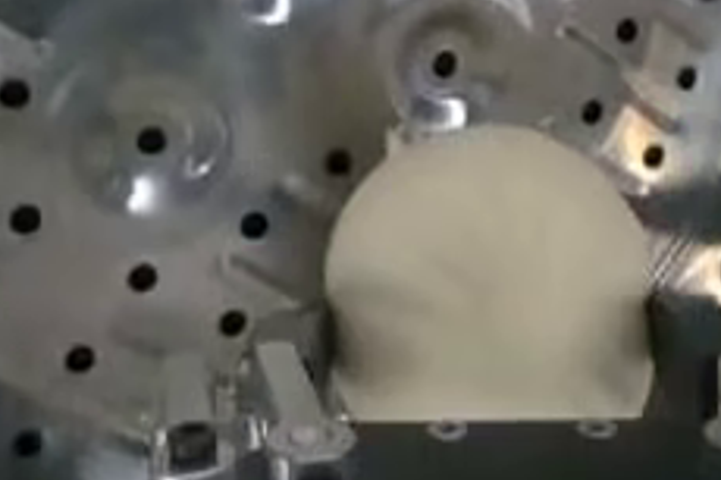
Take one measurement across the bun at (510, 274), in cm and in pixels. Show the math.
True size ≈ 7.2 cm
Edges: (324, 274), (647, 274)
Apparent size = 647 - 324 = 323 px
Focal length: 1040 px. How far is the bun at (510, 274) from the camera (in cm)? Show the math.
Depth = focal length * true size / apparent size = 1040 * 7.2 / 323 = 23.2 cm
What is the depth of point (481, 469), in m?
0.151
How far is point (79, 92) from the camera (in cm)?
22.3
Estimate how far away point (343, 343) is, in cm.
22.4
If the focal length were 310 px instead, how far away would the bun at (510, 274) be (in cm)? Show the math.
Depth = focal length * true size / apparent size = 310 * 7.2 / 323 = 6.9 cm
